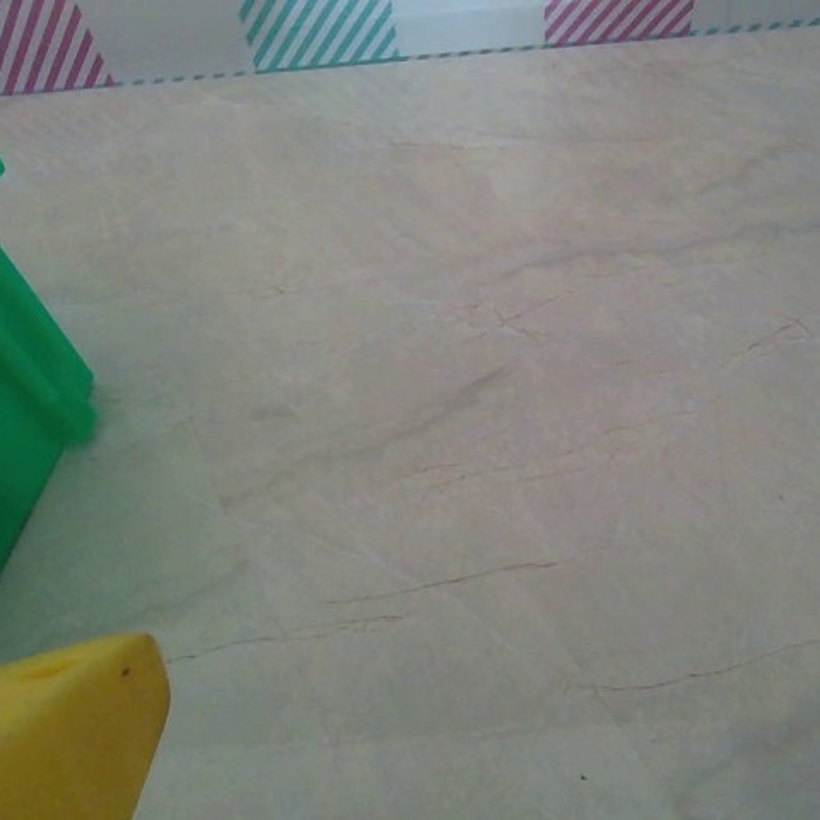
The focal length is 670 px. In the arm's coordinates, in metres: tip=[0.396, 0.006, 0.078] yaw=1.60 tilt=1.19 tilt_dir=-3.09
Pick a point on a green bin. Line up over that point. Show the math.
Green bin: pixel (0, 342)
Spot straight below the gripper: (512, 783)
Error right in the image: about -0.126 m
Error up in the image: about 0.090 m
Image right, in the arm's axes = (cos(yaw), sin(yaw)) = (cos(1.60), sin(1.60)) = (-0.029, 1.000)
Image up, in the arm's axes = (-sin(yaw), cos(yaw)) = (-1.000, -0.029)
Move = error right * image right + error up * image up = -0.126 * (-0.029, 1.000) + 0.090 * (-1.000, -0.029) = (-0.086, -0.129) m
New position = tip + move = (0.396, 0.006) + (-0.086, -0.129) = (0.310, -0.123) m
Length of the move = sqrt((-0.086)^2 + (-0.129)^2) = 0.155 m
Lined up already (within 0.02 m)? 0.155 >= 0.02, so no
